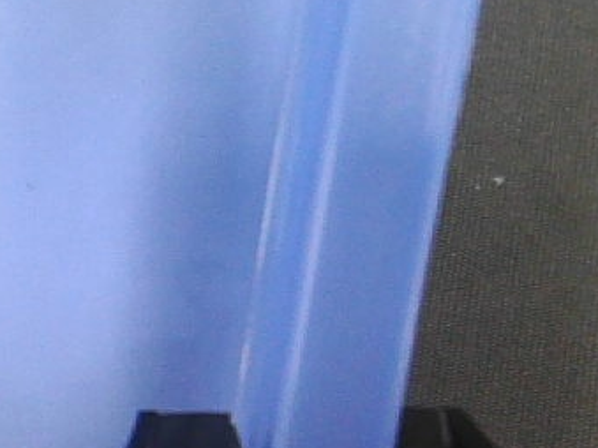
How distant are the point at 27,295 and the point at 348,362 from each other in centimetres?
8.2

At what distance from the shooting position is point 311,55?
0.534 feet

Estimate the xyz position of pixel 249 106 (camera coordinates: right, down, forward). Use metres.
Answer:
(-0.009, -0.022, 0.166)

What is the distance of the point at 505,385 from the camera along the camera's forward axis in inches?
9.68

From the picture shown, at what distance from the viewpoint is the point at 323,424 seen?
3.72 inches

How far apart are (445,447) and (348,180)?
3.3 cm

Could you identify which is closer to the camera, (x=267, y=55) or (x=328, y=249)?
(x=328, y=249)

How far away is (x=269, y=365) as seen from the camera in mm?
142

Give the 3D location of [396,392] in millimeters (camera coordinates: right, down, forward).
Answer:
(11, 19, 96)

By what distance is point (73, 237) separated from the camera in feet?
0.524

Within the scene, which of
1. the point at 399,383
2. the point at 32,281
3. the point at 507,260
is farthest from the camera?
the point at 507,260

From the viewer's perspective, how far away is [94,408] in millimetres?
160

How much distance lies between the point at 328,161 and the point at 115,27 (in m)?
0.078

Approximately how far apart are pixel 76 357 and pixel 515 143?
13.1 cm

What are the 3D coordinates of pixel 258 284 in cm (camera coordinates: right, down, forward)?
(-0.8, 1.2, 16.4)

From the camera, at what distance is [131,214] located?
6.34 inches

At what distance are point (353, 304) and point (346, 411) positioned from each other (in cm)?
1.2

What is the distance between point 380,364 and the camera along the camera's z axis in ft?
0.320

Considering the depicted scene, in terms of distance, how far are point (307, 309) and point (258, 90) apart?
0.076m

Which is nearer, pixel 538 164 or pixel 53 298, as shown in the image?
pixel 53 298

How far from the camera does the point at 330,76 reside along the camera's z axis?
0.114m

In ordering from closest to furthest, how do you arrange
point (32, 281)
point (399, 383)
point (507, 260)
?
1. point (399, 383)
2. point (32, 281)
3. point (507, 260)

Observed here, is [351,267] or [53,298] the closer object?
[351,267]
